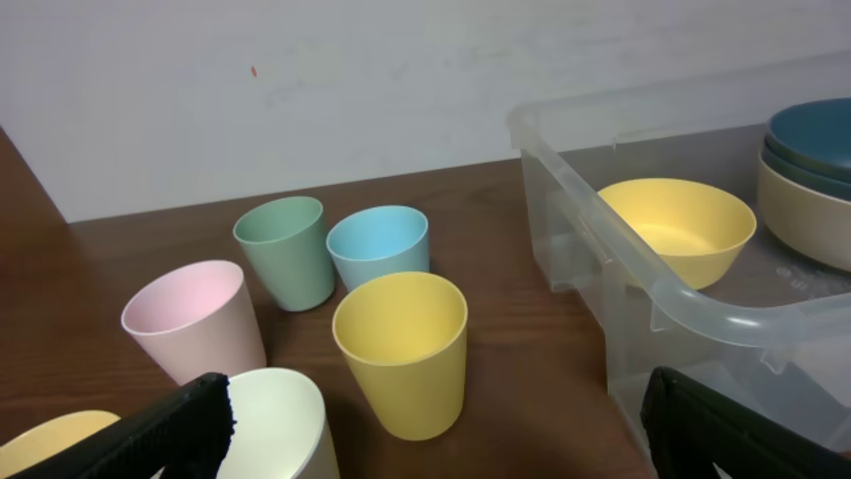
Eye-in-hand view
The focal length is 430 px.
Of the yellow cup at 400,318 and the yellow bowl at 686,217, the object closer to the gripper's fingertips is the yellow cup.
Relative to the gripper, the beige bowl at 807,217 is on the right.
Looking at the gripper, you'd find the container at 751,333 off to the right in this shot.
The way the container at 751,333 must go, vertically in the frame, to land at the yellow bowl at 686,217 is up.
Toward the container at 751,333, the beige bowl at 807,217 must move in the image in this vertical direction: down.
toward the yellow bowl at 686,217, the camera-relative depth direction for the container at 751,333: farther
